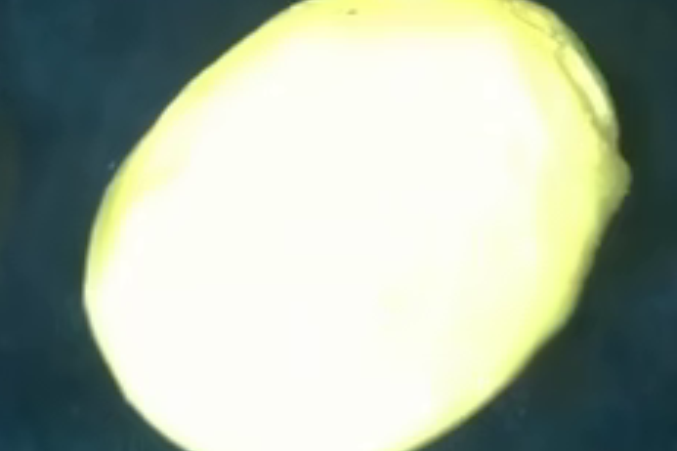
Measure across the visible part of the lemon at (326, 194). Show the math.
Actual size: about 5.8 cm
Edge pixels: (202, 70), (511, 378)
Size in the image = sqrt((511 - 202)^2 + (378 - 70)^2) = 436 px
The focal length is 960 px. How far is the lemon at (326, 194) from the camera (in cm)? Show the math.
Depth = focal length * actual size / size in the image = 960 * 5.8 / 436 = 12.8 cm
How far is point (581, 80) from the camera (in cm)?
12.0
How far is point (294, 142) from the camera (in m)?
0.12
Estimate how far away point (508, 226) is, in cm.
11.6
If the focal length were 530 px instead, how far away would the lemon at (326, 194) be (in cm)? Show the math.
Depth = focal length * actual size / size in the image = 530 * 5.8 / 436 = 7.1 cm
